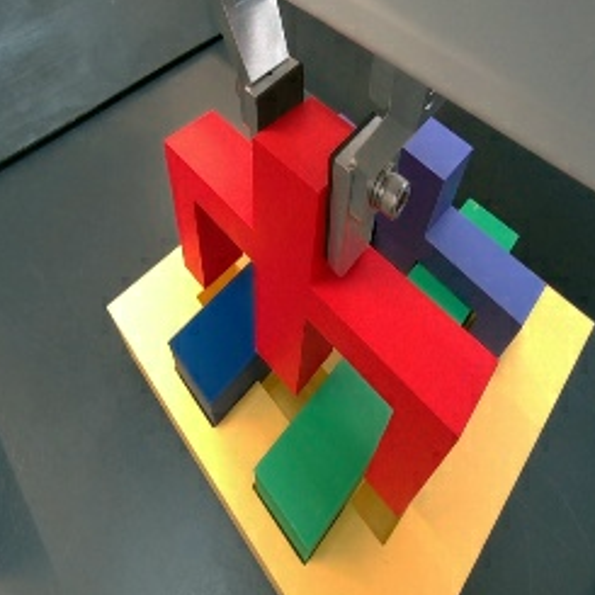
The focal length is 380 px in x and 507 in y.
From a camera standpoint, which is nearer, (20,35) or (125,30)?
(20,35)

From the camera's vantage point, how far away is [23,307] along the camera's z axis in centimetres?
30.5

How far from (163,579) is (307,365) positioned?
5.61 inches

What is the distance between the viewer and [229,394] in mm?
206

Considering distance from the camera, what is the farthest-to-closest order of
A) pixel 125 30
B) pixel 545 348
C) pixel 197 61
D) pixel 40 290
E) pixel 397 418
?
pixel 197 61, pixel 125 30, pixel 40 290, pixel 545 348, pixel 397 418

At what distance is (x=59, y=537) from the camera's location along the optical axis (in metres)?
0.235

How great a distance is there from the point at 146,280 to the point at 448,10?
234mm

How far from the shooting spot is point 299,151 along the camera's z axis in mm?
124

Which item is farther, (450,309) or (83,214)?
(83,214)

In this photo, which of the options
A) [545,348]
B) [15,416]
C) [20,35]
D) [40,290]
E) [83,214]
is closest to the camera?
[545,348]

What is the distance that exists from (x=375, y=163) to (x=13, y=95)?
1.393ft

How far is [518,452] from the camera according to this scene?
21.5 cm

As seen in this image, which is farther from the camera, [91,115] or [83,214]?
[91,115]

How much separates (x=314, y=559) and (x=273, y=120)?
15.6 centimetres

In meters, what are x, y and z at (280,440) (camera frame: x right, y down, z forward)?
(-0.008, 0.052, 0.185)

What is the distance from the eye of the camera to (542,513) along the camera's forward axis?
253mm

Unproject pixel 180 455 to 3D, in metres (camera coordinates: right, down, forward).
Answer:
(-0.081, 0.082, 0.260)

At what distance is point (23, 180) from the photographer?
0.367 m

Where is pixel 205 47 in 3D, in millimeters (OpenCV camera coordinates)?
(-118, -241, 479)

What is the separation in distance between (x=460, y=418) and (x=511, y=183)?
0.894ft

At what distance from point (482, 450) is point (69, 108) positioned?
0.449 metres

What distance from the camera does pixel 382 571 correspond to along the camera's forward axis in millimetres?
186

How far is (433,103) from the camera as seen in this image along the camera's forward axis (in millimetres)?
97
